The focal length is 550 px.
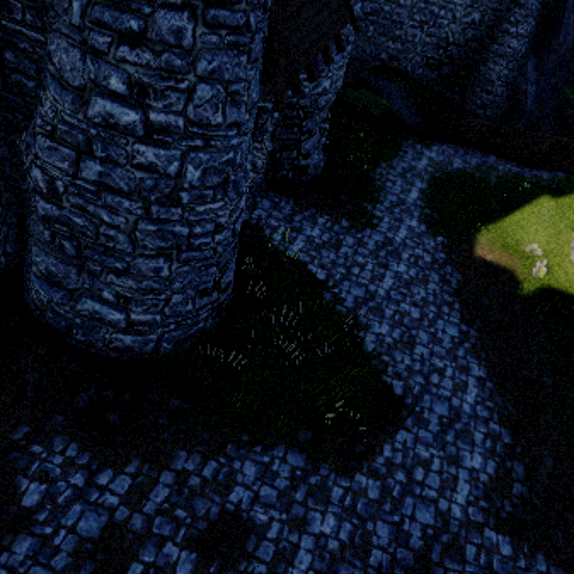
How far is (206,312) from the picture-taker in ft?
38.9

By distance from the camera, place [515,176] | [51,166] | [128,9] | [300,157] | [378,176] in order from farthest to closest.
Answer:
[515,176] → [378,176] → [300,157] → [51,166] → [128,9]

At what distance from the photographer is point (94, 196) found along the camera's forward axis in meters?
9.41

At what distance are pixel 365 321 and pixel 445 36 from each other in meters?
16.1

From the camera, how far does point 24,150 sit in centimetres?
1002

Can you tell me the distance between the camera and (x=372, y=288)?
15115mm

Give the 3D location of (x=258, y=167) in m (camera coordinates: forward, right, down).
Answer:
(16.51, -0.83, -3.55)

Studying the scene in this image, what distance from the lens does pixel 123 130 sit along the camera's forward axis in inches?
336

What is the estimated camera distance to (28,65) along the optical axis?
9299mm

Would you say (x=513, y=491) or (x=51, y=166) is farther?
(x=513, y=491)

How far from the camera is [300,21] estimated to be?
11271 mm

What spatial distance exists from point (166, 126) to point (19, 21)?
115 inches

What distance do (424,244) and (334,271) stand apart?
388 centimetres

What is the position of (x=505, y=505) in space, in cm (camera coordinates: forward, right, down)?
(1123, 462, 461)

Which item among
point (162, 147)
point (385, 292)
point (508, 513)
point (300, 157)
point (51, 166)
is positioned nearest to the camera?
point (162, 147)

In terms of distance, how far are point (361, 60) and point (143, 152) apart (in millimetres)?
18021

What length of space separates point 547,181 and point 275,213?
11.9 meters

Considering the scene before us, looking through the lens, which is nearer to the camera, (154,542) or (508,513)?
(154,542)

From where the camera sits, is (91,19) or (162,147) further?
(162,147)

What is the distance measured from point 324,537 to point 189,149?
720 centimetres

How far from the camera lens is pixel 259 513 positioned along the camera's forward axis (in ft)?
32.1

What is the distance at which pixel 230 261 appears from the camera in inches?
463

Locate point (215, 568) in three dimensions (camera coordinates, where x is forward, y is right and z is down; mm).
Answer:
(8920, -1168, 4664)
